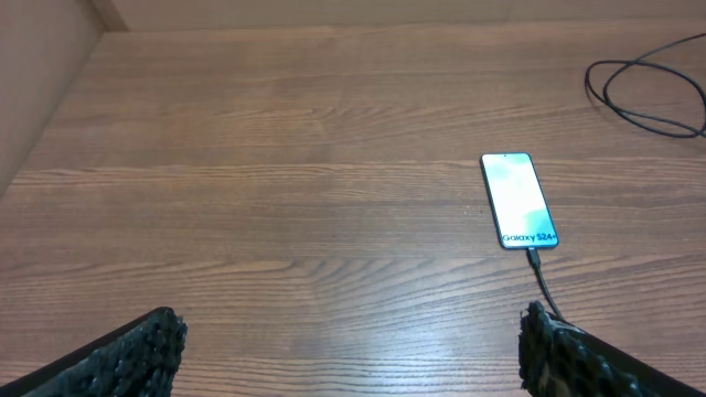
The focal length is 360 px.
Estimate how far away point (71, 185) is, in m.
0.556
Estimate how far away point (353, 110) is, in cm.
62.4
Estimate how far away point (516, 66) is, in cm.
67.4
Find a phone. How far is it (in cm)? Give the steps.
Pixel: (519, 203)
Edges: (492, 207), (543, 195)
Apparent size = sqrt((543 - 492)^2 + (207 - 195)^2) = 52 px
Actual size: about 7.9 cm
Distance = focal length * actual size / apparent size = 360 * 7.9 / 52 = 54.7 cm
